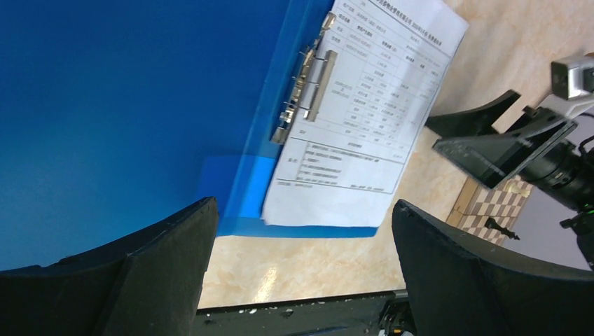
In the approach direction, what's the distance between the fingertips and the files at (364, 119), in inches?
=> about 7.8 inches
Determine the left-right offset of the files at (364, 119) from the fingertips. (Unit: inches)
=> right 2.9 inches
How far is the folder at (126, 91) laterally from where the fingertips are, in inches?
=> left 5.2 inches
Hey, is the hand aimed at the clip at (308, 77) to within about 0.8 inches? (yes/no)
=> no
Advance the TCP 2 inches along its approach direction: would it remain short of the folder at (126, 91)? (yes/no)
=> yes
